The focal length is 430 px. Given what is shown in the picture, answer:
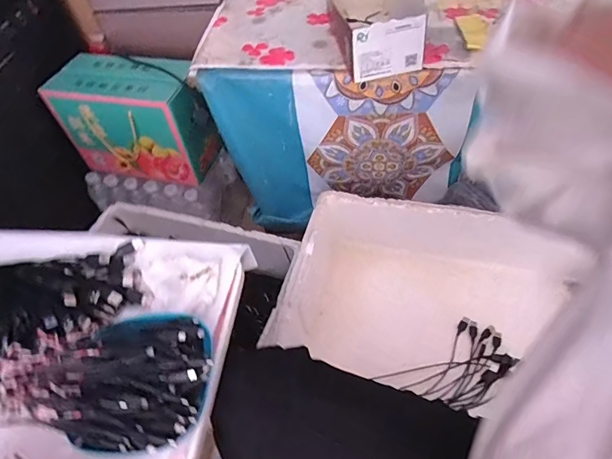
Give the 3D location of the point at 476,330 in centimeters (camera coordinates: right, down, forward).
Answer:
(33.0, 19.5, 82.5)

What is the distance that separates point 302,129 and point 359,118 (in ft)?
0.389

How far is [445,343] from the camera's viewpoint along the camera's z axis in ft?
2.714

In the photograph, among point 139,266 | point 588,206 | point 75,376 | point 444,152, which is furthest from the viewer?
point 444,152

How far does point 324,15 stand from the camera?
2.806 ft

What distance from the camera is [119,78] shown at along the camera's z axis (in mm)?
928

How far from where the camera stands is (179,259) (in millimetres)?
526

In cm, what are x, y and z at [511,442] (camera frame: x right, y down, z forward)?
(11.8, 12.2, 24.6)

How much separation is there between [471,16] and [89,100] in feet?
2.583

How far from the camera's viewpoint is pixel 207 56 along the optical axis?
80.6 cm

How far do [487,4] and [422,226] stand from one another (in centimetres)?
45.1

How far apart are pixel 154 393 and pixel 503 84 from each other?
384 millimetres

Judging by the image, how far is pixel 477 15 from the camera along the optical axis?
800mm

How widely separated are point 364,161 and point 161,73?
47.3cm

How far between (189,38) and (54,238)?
627mm

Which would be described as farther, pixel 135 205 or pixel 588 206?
pixel 135 205

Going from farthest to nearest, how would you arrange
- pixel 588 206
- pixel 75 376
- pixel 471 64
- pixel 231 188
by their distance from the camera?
pixel 231 188
pixel 471 64
pixel 75 376
pixel 588 206

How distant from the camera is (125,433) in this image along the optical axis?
386 mm

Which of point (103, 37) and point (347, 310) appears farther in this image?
point (103, 37)

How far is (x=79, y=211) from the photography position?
1.094 meters

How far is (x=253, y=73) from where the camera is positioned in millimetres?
769

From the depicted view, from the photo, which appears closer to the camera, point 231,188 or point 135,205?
point 135,205

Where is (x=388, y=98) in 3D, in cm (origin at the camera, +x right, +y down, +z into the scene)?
(14.8, -23.6, 76.9)
